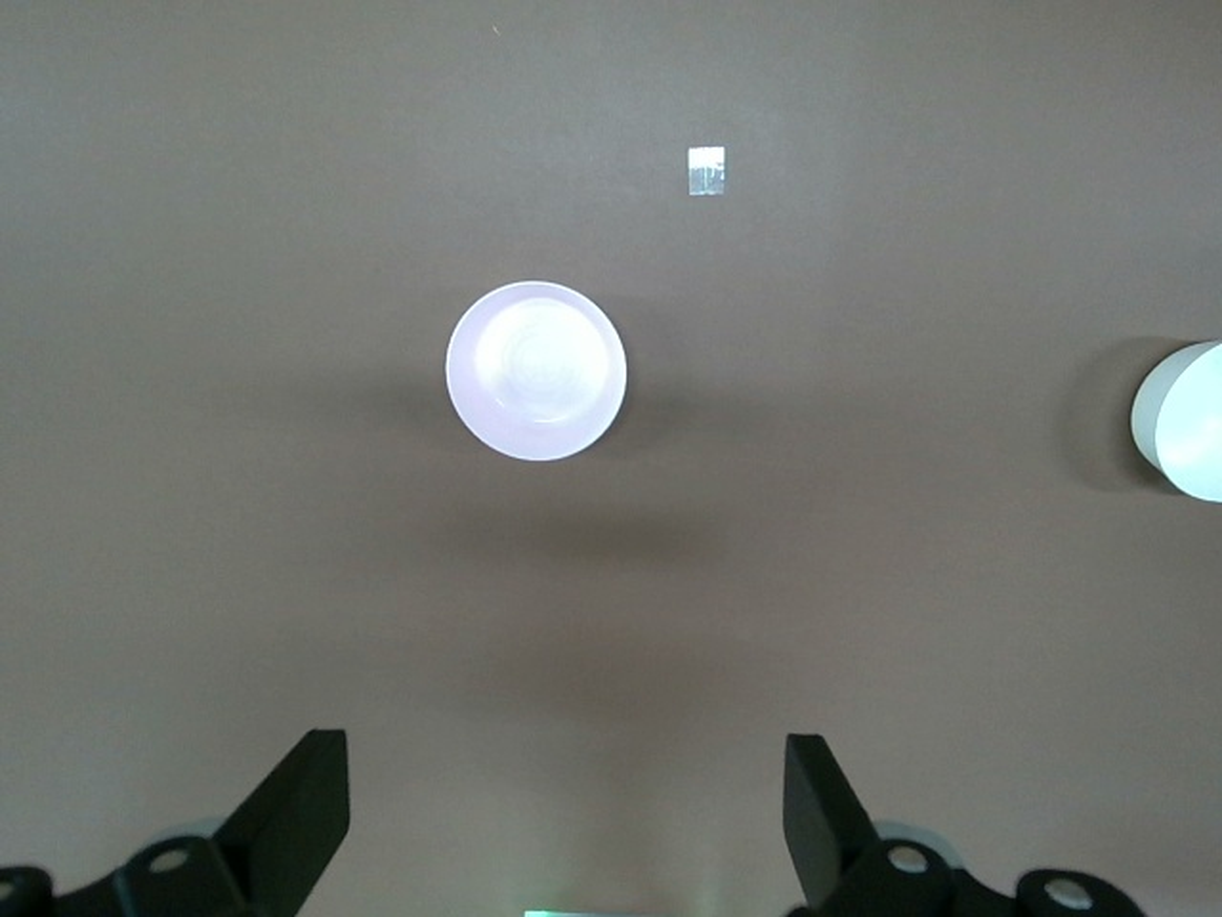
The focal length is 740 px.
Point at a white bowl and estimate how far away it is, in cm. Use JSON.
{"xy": [537, 367], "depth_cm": 53.5}
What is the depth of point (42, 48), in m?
0.472
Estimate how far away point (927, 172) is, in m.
0.499
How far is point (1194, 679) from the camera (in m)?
0.619
